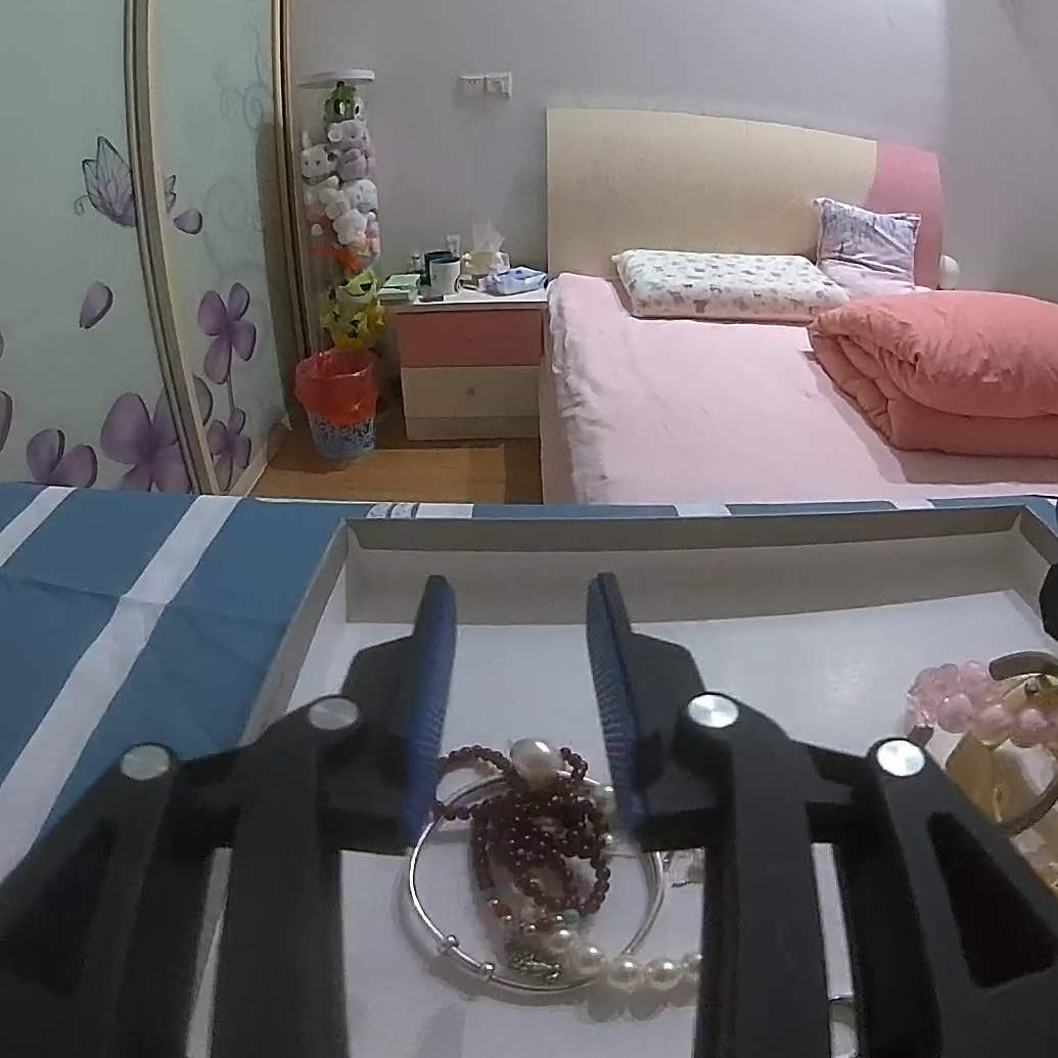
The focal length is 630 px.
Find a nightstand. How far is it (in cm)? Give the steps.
Pixel: (469, 349)
Edges: (466, 291), (470, 437)
Size in pixels = √((470 - 466)² + (437 - 291)²) = 146 px
True size ≈ 45.2 cm
Depth = focal length × true size / size in pixels = 630 × 45.2 / 146 = 195.0 cm
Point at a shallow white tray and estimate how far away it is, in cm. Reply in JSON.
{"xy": [810, 616], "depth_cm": 23.4}
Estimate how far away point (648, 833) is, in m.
0.062
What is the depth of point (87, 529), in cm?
28.9
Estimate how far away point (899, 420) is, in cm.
101.3
